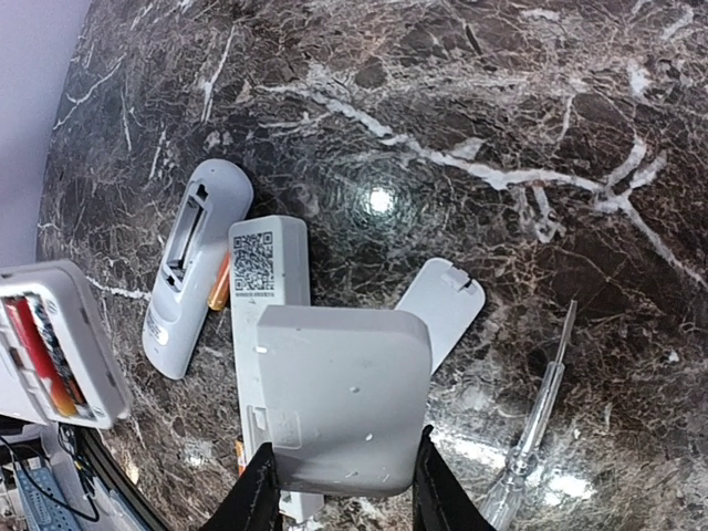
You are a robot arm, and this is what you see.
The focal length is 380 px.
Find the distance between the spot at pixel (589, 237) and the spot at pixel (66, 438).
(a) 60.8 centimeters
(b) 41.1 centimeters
a
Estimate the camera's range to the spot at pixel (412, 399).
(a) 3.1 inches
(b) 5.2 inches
a
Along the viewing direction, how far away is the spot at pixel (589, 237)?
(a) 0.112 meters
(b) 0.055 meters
a
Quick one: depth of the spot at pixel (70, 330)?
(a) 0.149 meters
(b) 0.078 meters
b
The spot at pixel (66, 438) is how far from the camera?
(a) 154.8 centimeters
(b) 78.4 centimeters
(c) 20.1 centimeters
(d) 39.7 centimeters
d
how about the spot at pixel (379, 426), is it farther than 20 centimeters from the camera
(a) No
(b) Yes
a
